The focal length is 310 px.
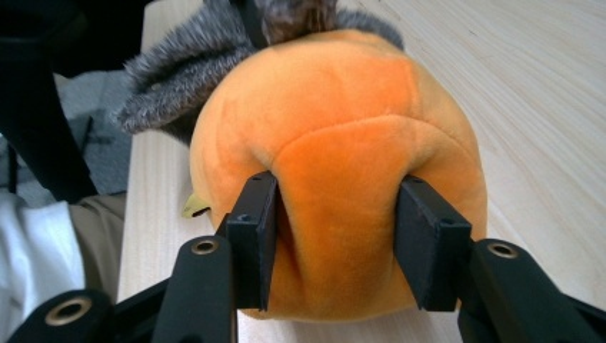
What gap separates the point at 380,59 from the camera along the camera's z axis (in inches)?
3.38

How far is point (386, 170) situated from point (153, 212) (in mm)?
176

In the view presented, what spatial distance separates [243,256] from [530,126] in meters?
0.258

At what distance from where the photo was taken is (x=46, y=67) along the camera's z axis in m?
0.321

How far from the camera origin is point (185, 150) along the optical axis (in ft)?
0.791

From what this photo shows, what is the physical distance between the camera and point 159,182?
22.3 cm

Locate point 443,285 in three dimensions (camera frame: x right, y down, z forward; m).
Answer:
(0.032, 0.026, 0.070)

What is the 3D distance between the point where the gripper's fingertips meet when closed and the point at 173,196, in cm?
14.1

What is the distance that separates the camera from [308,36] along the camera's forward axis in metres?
0.118

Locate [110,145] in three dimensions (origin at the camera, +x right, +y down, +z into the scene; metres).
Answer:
(-0.739, -0.102, 1.189)

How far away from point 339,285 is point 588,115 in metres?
0.272

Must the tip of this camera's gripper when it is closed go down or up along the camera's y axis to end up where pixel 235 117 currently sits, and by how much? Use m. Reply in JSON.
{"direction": "up", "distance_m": 0.022}

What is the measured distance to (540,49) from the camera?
0.302m

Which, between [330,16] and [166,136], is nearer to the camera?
[330,16]

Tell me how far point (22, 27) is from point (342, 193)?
0.345 metres

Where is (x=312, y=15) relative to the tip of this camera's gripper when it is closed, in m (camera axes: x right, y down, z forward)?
(-0.005, -0.065, 0.003)

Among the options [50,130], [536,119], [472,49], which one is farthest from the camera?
[50,130]

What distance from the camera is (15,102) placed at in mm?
321

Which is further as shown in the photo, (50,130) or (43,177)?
(43,177)

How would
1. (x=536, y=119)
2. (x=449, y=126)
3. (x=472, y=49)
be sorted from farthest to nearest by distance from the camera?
(x=472, y=49)
(x=536, y=119)
(x=449, y=126)

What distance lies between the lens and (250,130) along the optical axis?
8.6 cm

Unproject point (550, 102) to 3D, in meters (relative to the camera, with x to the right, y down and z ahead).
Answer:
(0.203, -0.057, 0.253)

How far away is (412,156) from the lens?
0.277 feet

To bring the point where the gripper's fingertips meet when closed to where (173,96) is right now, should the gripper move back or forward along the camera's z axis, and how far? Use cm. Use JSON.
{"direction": "forward", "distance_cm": 3.7}

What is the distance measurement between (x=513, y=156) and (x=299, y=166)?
0.204 meters

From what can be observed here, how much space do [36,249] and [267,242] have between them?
284mm

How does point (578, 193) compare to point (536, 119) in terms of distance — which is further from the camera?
point (536, 119)
